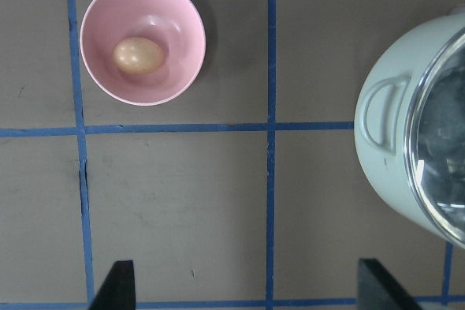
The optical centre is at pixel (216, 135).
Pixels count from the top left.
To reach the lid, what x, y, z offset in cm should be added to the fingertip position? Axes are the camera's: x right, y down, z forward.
[24.1, -7.6, 25.8]
